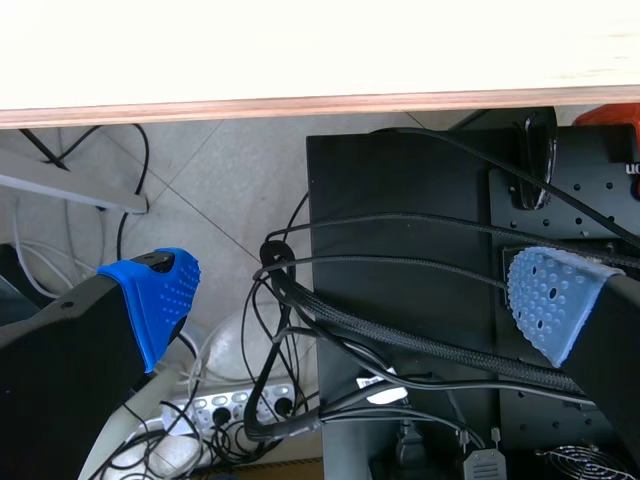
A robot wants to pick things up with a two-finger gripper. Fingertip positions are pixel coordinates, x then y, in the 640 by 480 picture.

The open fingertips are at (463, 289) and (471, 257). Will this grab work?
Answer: Yes

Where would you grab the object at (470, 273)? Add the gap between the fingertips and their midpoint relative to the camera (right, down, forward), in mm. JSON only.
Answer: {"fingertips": [[436, 287], [441, 245]], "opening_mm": 29, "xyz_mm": [78, 12, 264]}

